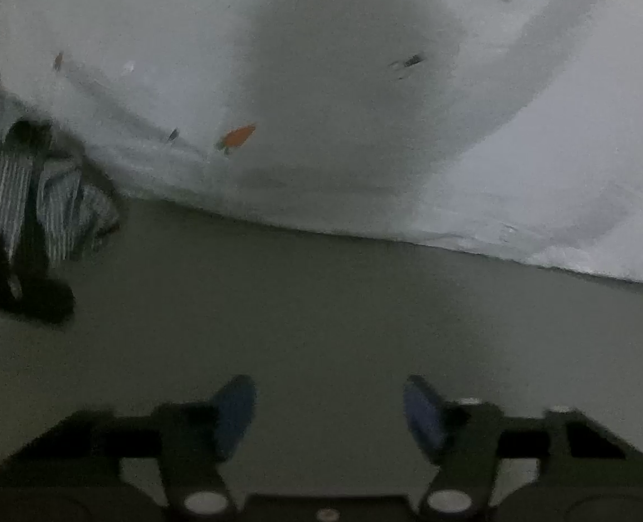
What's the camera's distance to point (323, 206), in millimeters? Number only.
675

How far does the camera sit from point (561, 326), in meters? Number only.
0.51

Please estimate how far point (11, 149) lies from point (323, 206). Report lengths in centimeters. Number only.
54

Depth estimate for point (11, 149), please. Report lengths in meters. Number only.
0.52

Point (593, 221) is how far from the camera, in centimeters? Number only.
57

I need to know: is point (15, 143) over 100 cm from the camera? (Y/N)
N.

